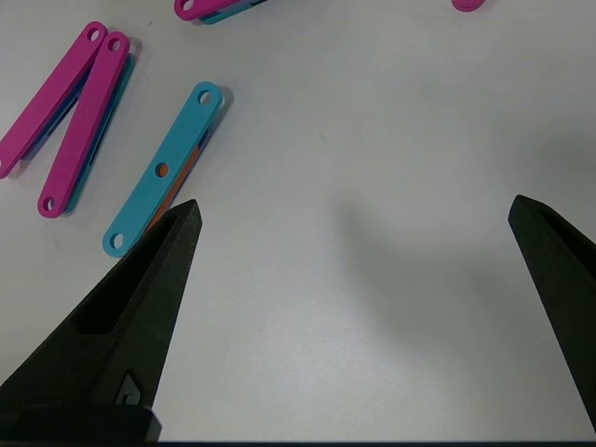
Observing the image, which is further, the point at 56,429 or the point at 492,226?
the point at 492,226

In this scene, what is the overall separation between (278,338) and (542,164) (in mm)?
162

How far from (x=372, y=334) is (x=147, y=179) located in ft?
0.520

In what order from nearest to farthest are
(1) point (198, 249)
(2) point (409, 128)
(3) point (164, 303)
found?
(3) point (164, 303) < (2) point (409, 128) < (1) point (198, 249)

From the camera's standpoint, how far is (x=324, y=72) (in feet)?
0.770

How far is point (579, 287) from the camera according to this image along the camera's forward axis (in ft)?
0.277

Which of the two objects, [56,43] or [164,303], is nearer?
[164,303]

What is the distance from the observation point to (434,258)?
0.200 meters

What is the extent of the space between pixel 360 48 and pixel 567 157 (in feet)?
0.408

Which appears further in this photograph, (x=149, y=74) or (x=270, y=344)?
(x=149, y=74)

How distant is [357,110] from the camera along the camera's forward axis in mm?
225

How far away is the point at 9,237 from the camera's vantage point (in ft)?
0.954

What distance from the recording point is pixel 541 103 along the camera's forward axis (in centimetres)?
19.5

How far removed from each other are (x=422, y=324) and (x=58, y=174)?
242mm

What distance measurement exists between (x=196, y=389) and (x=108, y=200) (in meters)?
0.132

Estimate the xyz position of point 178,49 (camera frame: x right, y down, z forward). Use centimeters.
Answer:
(-7.7, -11.4, 27.0)

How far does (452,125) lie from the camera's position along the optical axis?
20.7 cm

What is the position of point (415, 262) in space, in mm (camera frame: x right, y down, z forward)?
(60, 20, 202)

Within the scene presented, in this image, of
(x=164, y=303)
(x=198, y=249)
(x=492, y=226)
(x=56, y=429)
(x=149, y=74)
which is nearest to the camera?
(x=56, y=429)

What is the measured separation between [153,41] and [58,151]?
9.5cm

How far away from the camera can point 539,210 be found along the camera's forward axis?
10.5 cm

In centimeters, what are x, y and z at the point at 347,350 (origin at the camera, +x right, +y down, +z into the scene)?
(2.6, 6.5, 20.6)

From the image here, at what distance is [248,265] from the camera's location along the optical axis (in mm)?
230
